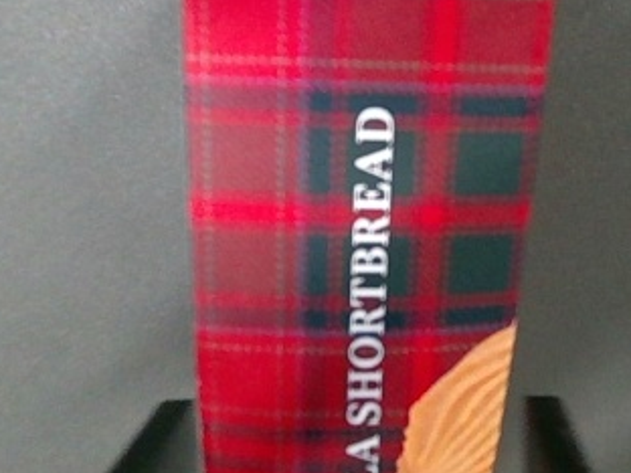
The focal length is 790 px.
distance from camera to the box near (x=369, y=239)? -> 96 millimetres
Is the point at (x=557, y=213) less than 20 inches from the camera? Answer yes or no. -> Yes
